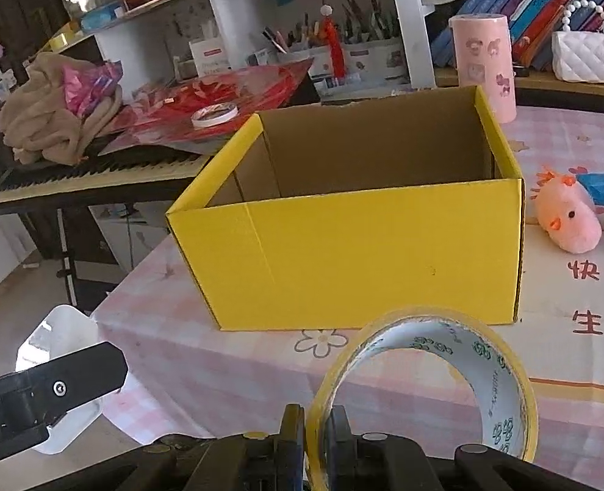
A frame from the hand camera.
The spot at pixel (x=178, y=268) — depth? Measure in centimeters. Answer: 48.1 centimeters
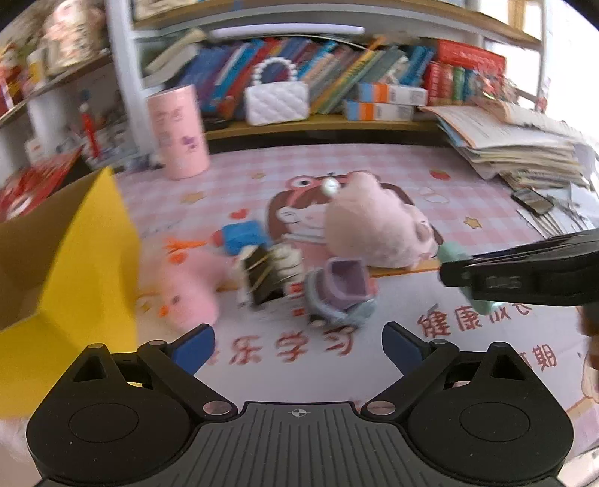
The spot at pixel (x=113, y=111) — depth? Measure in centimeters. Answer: 60.4 centimeters
